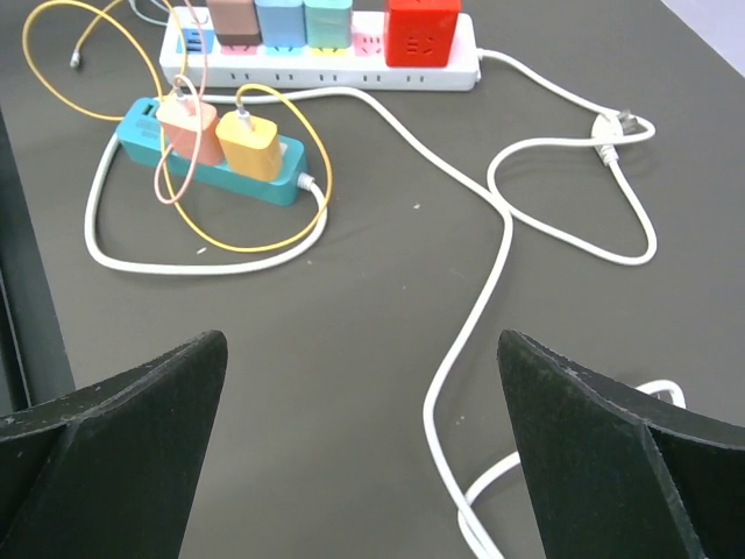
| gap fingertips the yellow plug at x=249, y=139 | 23.8 cm |
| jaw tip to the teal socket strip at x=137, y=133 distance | 33.7 cm |
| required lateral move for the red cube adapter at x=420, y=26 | Right |
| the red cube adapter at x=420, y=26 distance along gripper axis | 33.7 cm |
